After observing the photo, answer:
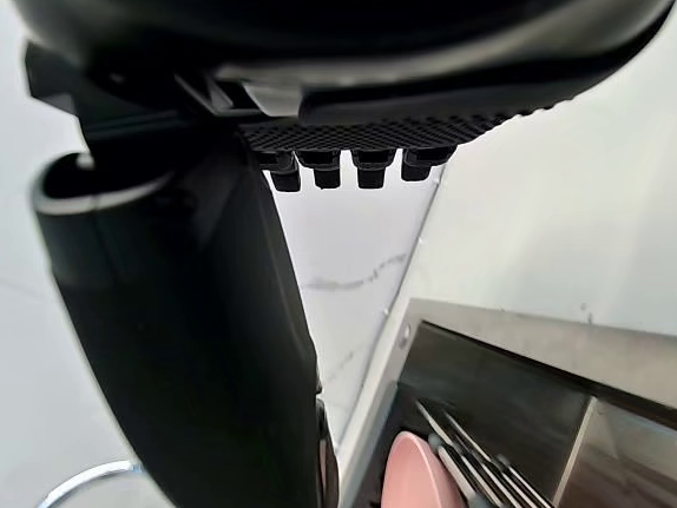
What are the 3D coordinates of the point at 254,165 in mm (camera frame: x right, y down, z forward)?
(-15, -16, 64)

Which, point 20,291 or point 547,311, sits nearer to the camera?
point 547,311

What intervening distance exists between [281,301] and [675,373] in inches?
5.18

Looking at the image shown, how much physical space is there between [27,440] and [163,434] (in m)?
0.591

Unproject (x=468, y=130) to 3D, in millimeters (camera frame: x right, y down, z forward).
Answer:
(28, -26, 76)

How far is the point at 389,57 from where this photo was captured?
4.9cm

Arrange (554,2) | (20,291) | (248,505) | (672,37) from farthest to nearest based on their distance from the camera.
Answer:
(20,291)
(672,37)
(248,505)
(554,2)

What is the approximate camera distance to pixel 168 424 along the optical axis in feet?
0.182

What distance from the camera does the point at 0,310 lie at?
43.7cm

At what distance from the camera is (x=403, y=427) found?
33.8cm

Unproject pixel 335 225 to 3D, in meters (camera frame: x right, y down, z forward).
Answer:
(-0.006, -0.041, 0.522)

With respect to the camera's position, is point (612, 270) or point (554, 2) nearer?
point (554, 2)

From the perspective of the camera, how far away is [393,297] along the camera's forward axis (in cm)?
51.4

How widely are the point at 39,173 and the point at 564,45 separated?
0.240 ft

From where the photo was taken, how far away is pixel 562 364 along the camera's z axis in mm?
164

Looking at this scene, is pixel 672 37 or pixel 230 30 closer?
pixel 230 30

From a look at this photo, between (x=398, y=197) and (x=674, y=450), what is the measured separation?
433 mm

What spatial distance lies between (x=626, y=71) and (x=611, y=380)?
0.175 metres

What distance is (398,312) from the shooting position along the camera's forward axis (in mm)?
473

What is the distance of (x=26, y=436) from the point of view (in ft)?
1.508

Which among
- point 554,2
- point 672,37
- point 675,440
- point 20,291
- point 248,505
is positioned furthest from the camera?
point 20,291

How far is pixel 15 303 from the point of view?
44.1cm

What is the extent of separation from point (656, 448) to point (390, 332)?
0.340 meters
